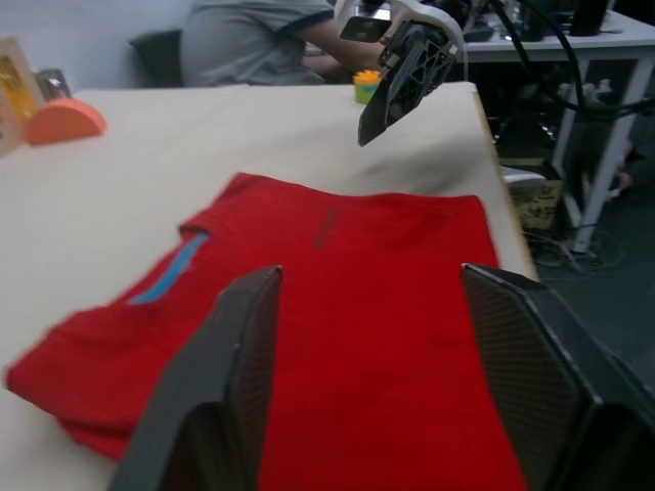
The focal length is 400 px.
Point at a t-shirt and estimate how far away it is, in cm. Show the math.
Pixel: (237, 41)
Opposite edges: (181, 43), (304, 43)
Apparent size = 304 − 181 = 123 px
Real size ≈ 29.7 cm
Distance from the camera = focal length × real size ÷ apparent size = 400 × 29.7 ÷ 123 = 96.6 cm
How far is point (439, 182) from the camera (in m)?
0.37
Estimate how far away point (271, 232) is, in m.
0.32
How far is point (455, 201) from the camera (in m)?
0.33
